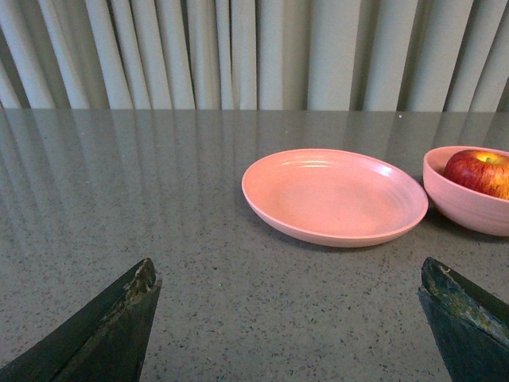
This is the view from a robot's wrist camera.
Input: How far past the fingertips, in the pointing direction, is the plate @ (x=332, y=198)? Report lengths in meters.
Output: I'd say 0.235 m.
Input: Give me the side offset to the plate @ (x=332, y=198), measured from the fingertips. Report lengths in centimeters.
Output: Something like 8.1 cm right.
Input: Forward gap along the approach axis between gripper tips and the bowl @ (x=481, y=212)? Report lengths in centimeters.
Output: Around 15.2 cm to go.
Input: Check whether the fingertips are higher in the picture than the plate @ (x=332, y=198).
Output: No.
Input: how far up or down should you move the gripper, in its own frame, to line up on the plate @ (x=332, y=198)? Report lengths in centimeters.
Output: Go 11.5 cm down.
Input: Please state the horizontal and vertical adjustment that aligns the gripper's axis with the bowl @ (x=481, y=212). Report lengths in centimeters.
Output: To line the gripper up with the bowl @ (x=481, y=212) in its own frame, it should move 18.9 cm right and 8.1 cm down.
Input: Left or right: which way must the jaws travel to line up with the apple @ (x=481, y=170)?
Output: Should be right.
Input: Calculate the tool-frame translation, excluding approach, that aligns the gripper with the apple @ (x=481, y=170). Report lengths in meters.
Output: It's 0.210 m right and 0.061 m down in the gripper's frame.
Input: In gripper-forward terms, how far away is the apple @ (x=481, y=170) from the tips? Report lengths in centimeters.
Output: 19.7 cm forward.
